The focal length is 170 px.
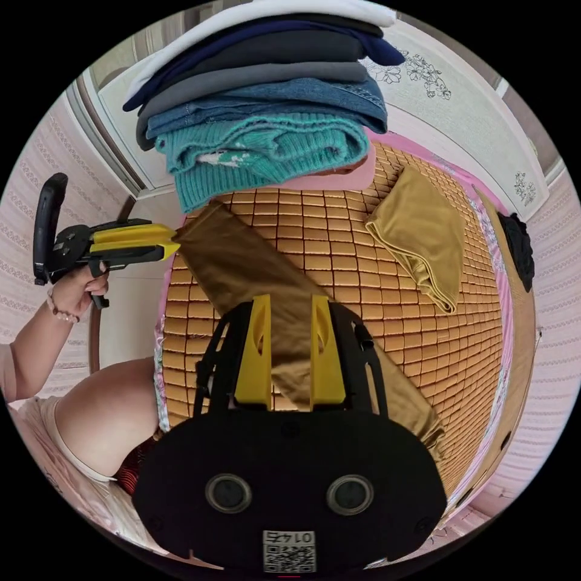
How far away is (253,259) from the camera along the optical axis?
21.9 cm

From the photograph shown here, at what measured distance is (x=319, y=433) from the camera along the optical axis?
42 mm

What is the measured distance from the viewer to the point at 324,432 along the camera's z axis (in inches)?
1.65

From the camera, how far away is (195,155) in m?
0.125

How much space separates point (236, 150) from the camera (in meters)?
0.134

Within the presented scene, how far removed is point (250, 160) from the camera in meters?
0.142
